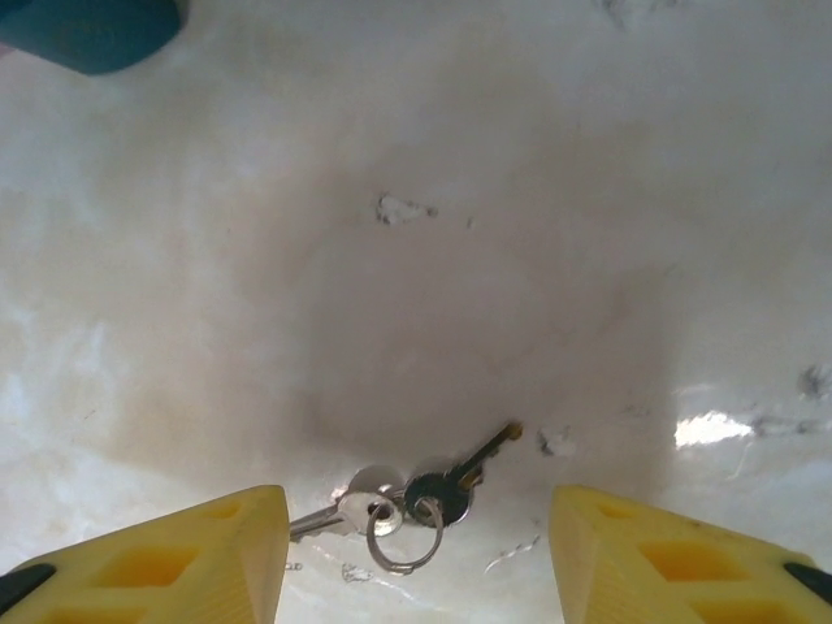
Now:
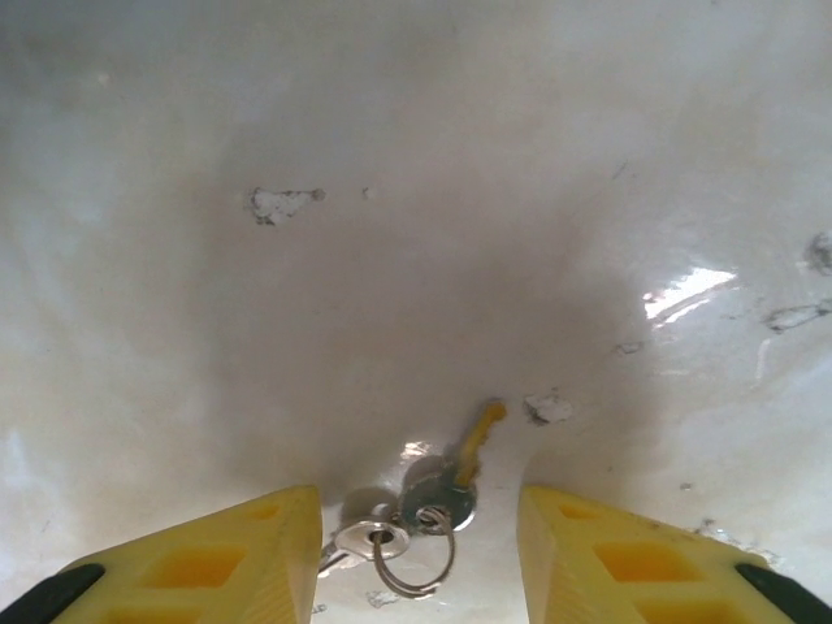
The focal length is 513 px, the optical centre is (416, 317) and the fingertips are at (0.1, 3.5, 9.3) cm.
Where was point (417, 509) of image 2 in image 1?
[418, 497]
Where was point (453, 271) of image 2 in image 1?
[517, 305]
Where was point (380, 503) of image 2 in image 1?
[386, 483]
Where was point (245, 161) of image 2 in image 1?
[386, 170]
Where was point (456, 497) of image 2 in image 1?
[455, 497]
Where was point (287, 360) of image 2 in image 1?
[358, 336]
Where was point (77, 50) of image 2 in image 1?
[295, 54]
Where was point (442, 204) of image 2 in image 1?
[526, 251]
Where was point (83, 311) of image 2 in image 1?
[207, 243]
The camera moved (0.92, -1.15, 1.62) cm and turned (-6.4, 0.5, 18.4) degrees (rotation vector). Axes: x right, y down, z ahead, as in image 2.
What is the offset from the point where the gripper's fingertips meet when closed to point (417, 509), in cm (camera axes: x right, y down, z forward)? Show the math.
Match in image 1: (418, 497)
Lens distortion: small
With the camera's turn undone = (418, 497) rotated by (6.4, -0.5, -18.4) degrees = (460, 427)
Disparity in y = 427 − 509 = -82 px
Pixels from centre = 427 − 317 = 110 px
Depth = (focal length × move down − pixels from centre × move ahead) / disparity = (513 × (-1.15) − 110 × 1.62) / (-82) = (-589.95 − 178.2) / (-82) = -768.15 / (-82) = 9.4 cm
Right of the camera = (x − centre x) × depth / focal length = (417 − 416) × 9.4 / 513 = 0.0 cm
Down from the camera = (y − centre y) × depth / focal length = (509 − 317) × 9.4 / 513 = 3.5 cm
From the fingertips = (right, down, depth) − fingertips = (0.0, 3.5, 9.4) − (0.1, 3.5, 9.3) = (-0.1, 0.0, 0.1) cm
Between the fingers? yes
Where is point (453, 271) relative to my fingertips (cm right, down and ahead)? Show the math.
Match in image 1: (517, 305)
Lens distortion: small
With the camera's turn undone = (517, 305) rotated by (6.4, -0.5, -18.4) degrees = (495, 217)
Disparity in y = 217 − 271 = -54 px
Pixels from centre = 217 − 317 = -100 px
Depth = (focal length × move down − pixels from centre × move ahead) / disparity = (513 × (-1.15) − (-100) × 1.62) / (-54) = (-589.95 − (-162)) / (-54) = -427.95 / (-54) = 7.9 cm
Right of the camera = (x − centre x) × depth / focal length = (453 − 416) × 7.9 / 513 = 0.6 cm
Down from the camera = (y − centre y) × depth / focal length = (271 − 317) × 7.9 / 513 = -0.7 cm
From the fingertips = (right, down, depth) − fingertips = (0.6, -0.7, 7.9) − (0.1, 3.5, 9.3) = (0.5, -4.2, -1.4) cm
Between the fingers? no
